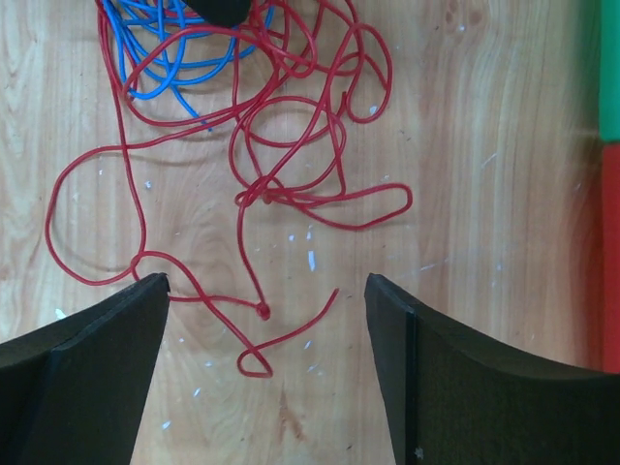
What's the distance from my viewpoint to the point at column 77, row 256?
7.0 in
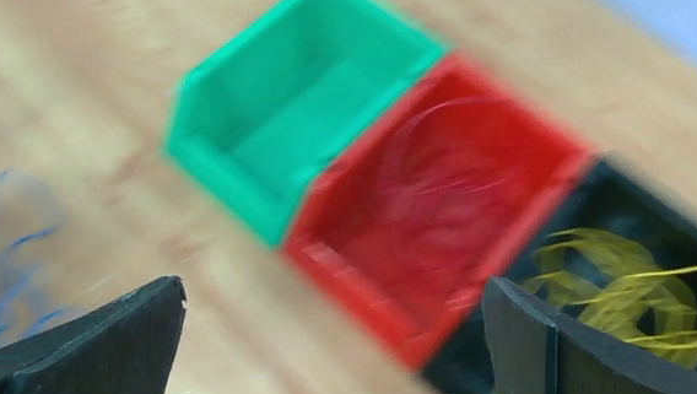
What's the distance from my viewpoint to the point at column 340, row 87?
17.9 in
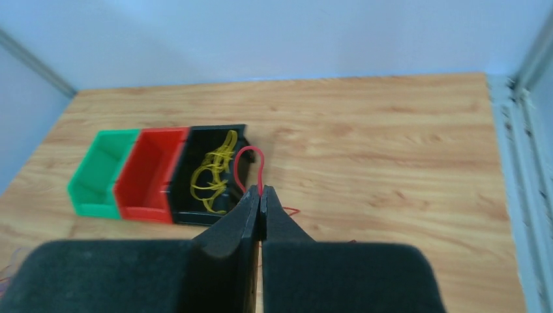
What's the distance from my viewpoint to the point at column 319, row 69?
23.9 in
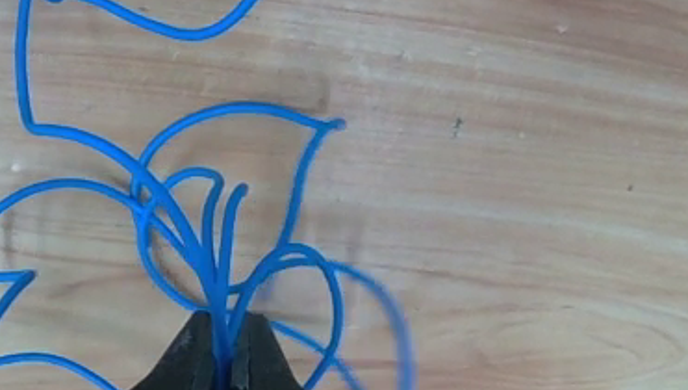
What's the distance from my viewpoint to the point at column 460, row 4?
6.8 in
